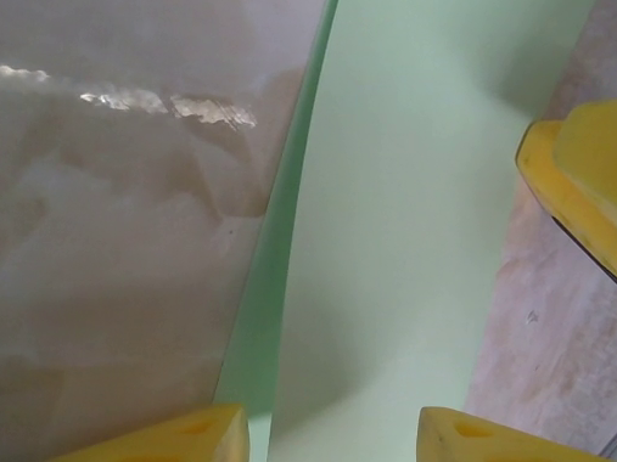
Is the spot at pixel (281, 365) further away from the camera than the spot at pixel (551, 49)? True or false?
=> false
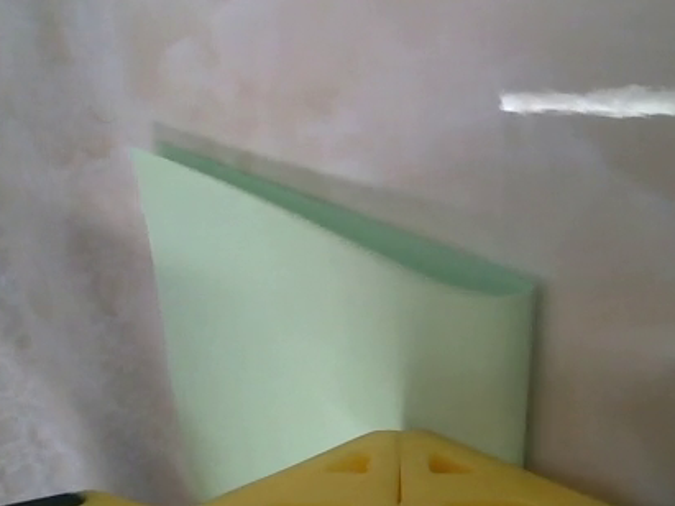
Is the spot at pixel (578, 191) further away from the camera than the spot at pixel (212, 25)? True or false?
=> false
